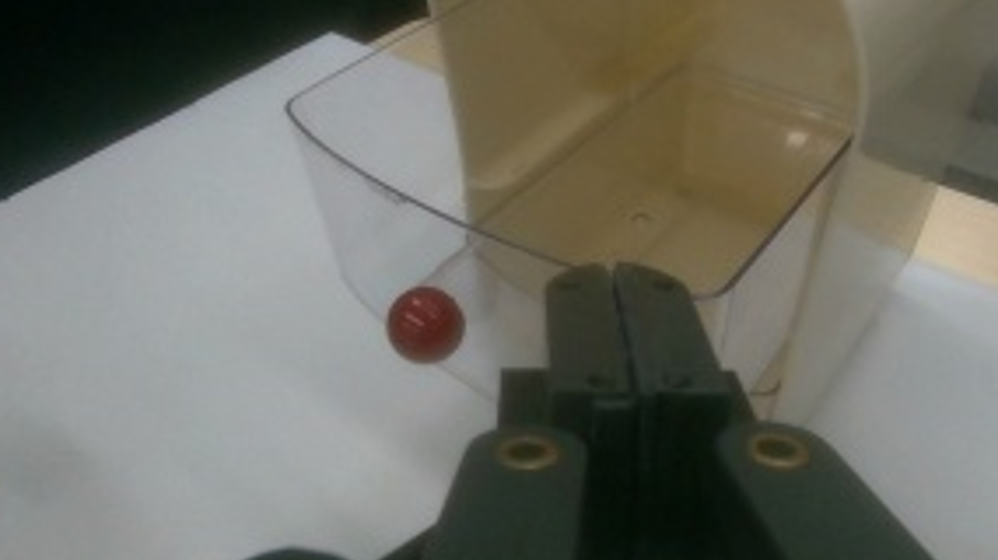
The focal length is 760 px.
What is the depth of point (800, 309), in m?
0.19
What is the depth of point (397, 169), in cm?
23.1
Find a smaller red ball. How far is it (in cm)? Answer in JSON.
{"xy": [425, 320], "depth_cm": 16.4}
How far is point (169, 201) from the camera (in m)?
0.43
